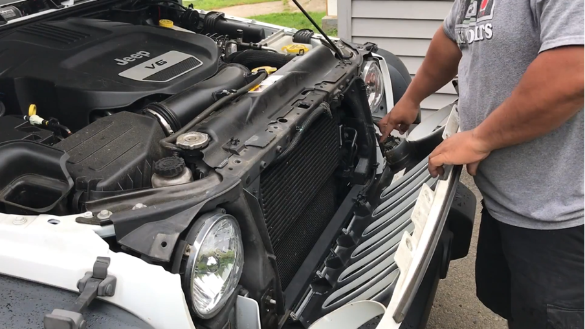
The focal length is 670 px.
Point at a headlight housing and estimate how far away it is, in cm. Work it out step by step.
Position in the image: (213, 263)
Endpoints: (204, 318), (220, 213)
Size in the image = sqrt((220 - 204)**2 + (318 - 213)**2) = 106 px
Physical size ~ 19.1 cm
Distance from the camera = focal length * physical size / size in the image = 670 * 19.1 / 106 = 120.7 cm
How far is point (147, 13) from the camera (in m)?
2.173
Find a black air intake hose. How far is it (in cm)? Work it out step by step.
Position in the image: (198, 96)
Endpoints: (158, 118), (248, 69)
Size in the image = sqrt((248 - 158)**2 + (118 - 69)**2) = 102 px
Physical size ~ 23.2 cm
Distance from the camera = focal length * physical size / size in the image = 670 * 23.2 / 102 = 152.4 cm
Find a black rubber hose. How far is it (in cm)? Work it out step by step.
Position in the image: (208, 111)
Endpoints: (160, 145), (265, 72)
Size in the image = sqrt((265 - 160)**2 + (145 - 72)**2) = 128 px
Physical size ~ 27.2 cm
Distance from the camera = focal length * physical size / size in the image = 670 * 27.2 / 128 = 142.4 cm
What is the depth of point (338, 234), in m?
1.652
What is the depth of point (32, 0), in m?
1.980
